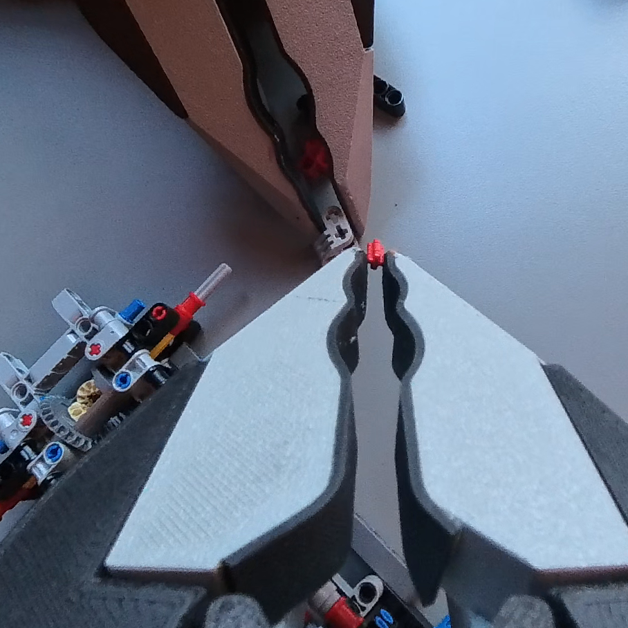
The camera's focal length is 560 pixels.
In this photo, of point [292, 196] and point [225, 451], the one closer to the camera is point [225, 451].
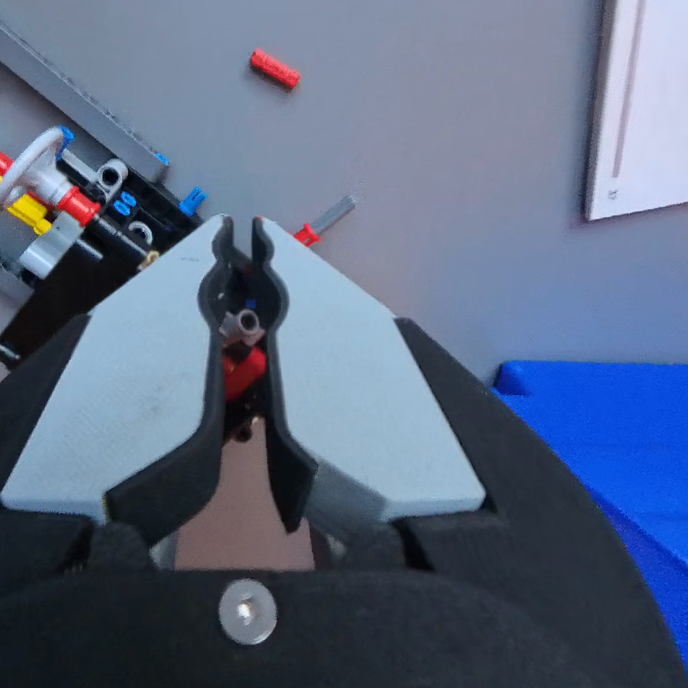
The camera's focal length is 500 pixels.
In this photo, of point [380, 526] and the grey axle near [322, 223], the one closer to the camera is point [380, 526].
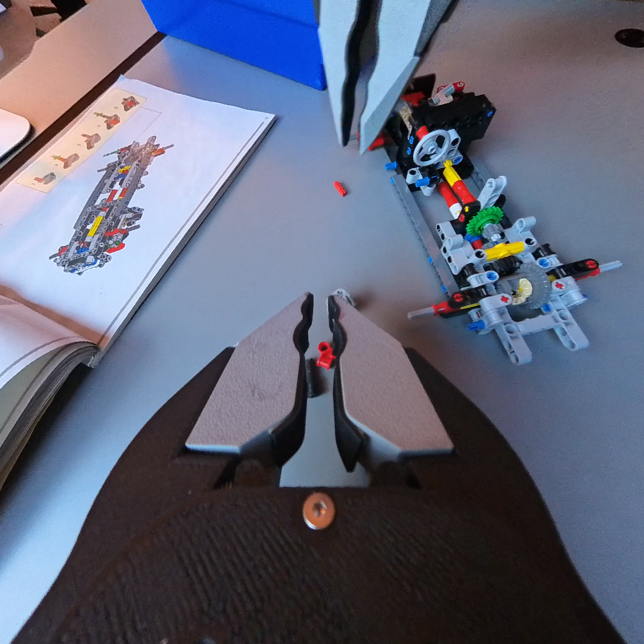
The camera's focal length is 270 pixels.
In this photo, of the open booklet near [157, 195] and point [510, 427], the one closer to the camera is point [510, 427].
